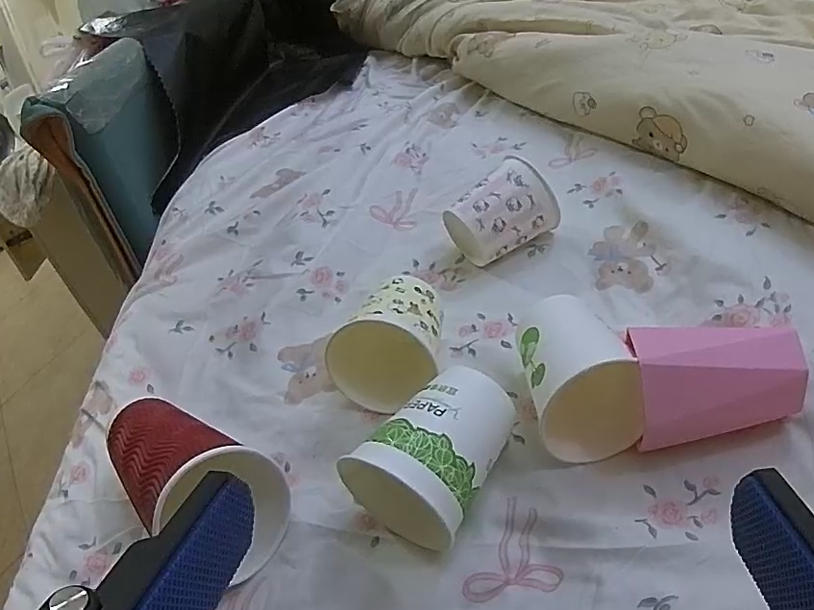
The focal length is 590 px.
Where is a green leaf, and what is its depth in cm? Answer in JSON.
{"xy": [579, 381], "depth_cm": 28.8}
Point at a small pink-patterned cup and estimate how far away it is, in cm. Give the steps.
Position in the image: (506, 213)
Edge pixels: (475, 184), (527, 244)
Apparent span = √((527 − 475)² + (244 − 184)²) = 79 px
Real span ≈ 6.0 cm
Distance = focal length × real span / apparent span = 590 × 6.0 / 79 = 44.8 cm
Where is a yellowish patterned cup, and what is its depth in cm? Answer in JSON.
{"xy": [391, 338], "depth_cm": 33.7}
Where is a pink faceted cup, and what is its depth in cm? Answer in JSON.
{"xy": [718, 386], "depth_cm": 28.5}
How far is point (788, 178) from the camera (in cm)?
39.5
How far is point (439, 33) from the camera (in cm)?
75.7
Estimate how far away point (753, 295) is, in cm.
36.9
